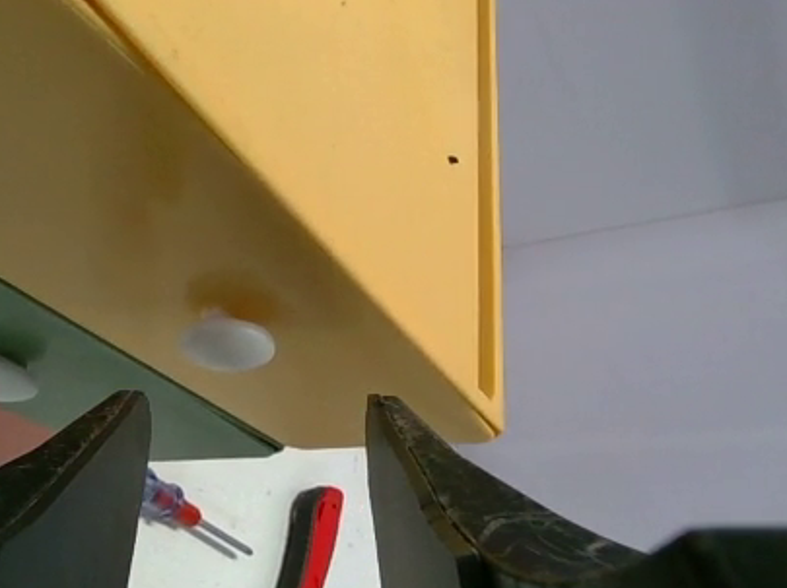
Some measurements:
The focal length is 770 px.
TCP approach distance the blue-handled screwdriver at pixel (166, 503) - 10 cm
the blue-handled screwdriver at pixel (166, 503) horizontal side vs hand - Left
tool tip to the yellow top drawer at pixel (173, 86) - 7 cm
